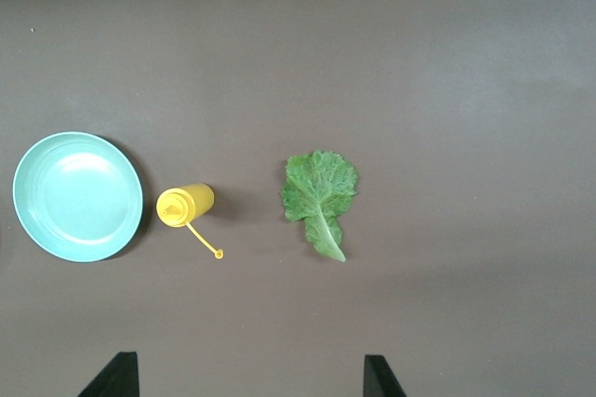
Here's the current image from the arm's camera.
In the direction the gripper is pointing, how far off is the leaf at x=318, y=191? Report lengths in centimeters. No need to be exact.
43 cm from the fingertips.
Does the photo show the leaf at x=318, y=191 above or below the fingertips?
In the photo, the leaf at x=318, y=191 is above the fingertips.
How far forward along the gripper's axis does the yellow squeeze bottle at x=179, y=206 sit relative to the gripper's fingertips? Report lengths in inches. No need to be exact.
About 12 in, forward only.
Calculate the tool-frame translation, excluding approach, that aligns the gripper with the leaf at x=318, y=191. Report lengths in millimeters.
Go 74 mm to the right and 59 mm up.
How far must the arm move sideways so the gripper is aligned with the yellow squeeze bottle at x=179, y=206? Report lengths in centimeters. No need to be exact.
That's 11 cm to the left.
